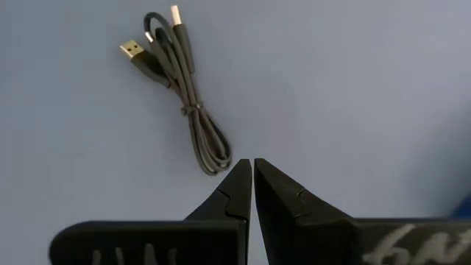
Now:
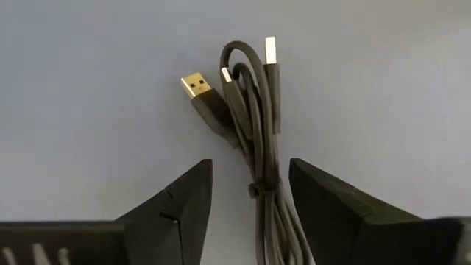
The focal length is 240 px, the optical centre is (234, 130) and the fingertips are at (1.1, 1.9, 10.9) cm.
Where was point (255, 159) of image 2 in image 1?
[181, 90]
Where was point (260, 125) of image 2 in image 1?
[178, 67]
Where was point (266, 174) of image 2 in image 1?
[190, 99]
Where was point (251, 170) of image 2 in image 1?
[181, 99]
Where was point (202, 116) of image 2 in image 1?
[141, 70]
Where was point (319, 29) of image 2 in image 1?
out of view
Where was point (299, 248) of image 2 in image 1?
[221, 143]
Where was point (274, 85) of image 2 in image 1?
[183, 39]
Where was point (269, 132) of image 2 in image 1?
[186, 71]
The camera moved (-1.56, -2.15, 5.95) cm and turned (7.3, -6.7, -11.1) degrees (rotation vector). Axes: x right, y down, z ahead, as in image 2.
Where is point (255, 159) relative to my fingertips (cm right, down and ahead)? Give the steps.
Same point in image 1: (181, 90)
Lens distortion: small
With the camera's turn undone = (181, 90) rotated by (-7.3, 6.7, 11.1) degrees = (216, 115)
Shift in y = 115 - 159 = -44 px
Pixels from centre = 115 - 130 = -15 px
Depth = (focal length * move down - pixels from centre * move ahead) / shift = (240 * (-2.15) - (-15) * 5.95) / (-44) = (-516 - (-89.25)) / (-44) = -426.75 / (-44) = 9.7 cm
Right of the camera = (x - centre x) * depth / focal length = (255 - 234) * 9.7 / 240 = 0.8 cm
Down from the camera = (y - centre y) * depth / focal length = (159 - 130) * 9.7 / 240 = 1.2 cm
From the fingertips = (right, down, depth) - fingertips = (0.8, 1.2, 9.7) - (1.1, 1.9, 10.9) = (-0.3, -0.7, -1.2) cm
Would closing now pinch that exact spot? maybe
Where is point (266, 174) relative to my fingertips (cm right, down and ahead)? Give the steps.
Same point in image 1: (190, 99)
Lens distortion: small
With the camera's turn undone = (190, 99) rotated by (-7.3, 6.7, 11.1) degrees = (222, 125)
Shift in y = 125 - 174 = -49 px
Pixels from centre = 125 - 130 = -5 px
Depth = (focal length * move down - pixels from centre * move ahead) / shift = (240 * (-2.15) - (-5) * 5.95) / (-49) = (-516 - (-29.75)) / (-49) = -486.25 / (-49) = 9.9 cm
Right of the camera = (x - centre x) * depth / focal length = (266 - 234) * 9.9 / 240 = 1.3 cm
Down from the camera = (y - centre y) * depth / focal length = (174 - 130) * 9.9 / 240 = 1.8 cm
From the fingertips = (right, down, depth) - fingertips = (1.3, 1.8, 9.9) - (1.1, 1.9, 10.9) = (0.2, -0.1, -1.0) cm
Would closing now pinch that exact spot? yes
